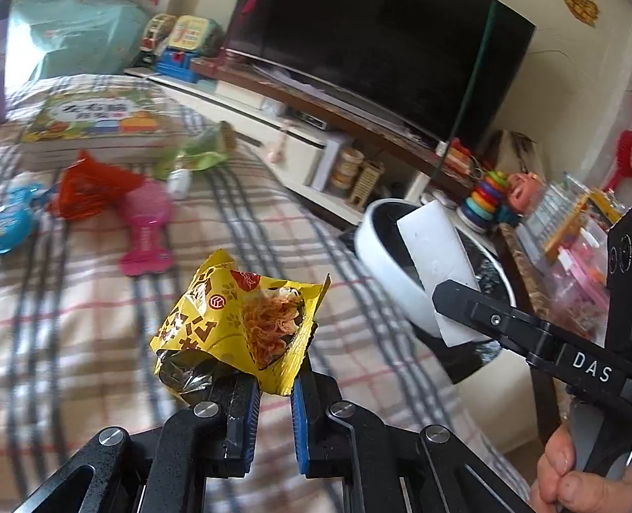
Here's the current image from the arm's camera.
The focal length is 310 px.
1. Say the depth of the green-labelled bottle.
No green-labelled bottle in view, so I can't say.
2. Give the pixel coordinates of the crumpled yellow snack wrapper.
x=236, y=324
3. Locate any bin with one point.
x=380, y=243
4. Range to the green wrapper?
28.8 cm
